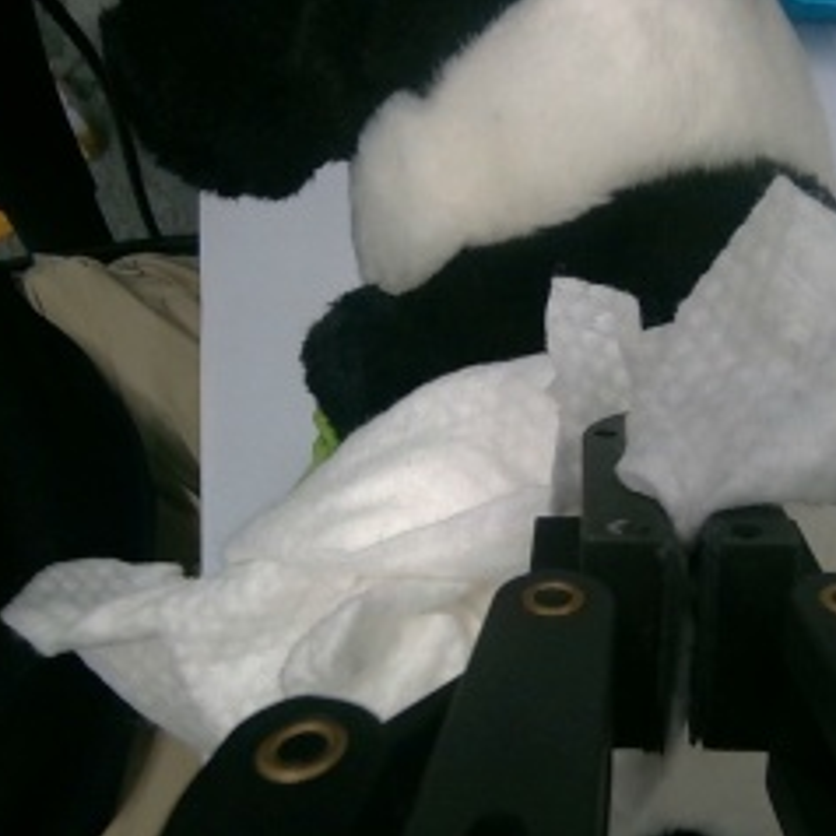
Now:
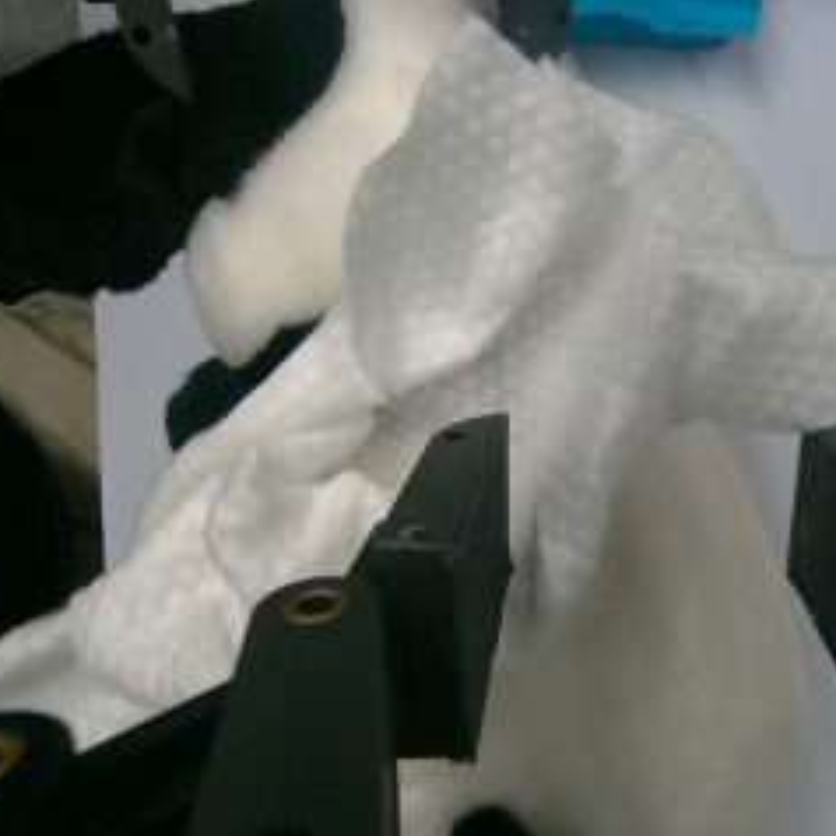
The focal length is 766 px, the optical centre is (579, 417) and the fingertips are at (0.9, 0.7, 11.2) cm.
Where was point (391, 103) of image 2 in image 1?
[613, 2]
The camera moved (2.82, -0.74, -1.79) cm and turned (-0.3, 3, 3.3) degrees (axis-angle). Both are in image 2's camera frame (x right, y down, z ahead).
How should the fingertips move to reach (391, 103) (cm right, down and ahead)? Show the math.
Same point in image 1: (613, 2)
Lens distortion: small
With the camera's turn undone = (613, 2) rotated by (0.3, -3, -3.3) degrees = (549, -3)
Disparity in x = 549 - 391 = 158 px
Pixels from centre = 549 - 579 = -30 px
Depth = (focal length * move right - pixels from centre * move ahead) / disparity = (766 * 2.82 - (-30) * (-1.79)) / 158 = (2160.12 - 53.7) / 158 = 2106.42 / 158 = 13.3 cm
Right of the camera = (x - centre x) * depth / focal length = (391 - 579) * 13.3 / 766 = -3.3 cm
Down from the camera = (y - centre y) * depth / focal length = (103 - 417) * 13.3 / 766 = -5.5 cm
Offset = (right, down, depth) - fingertips = (-3.3, -5.5, 13.3) - (0.9, 0.7, 11.2) = (-4.2, -6.2, 2.1) cm
Between the fingers? no
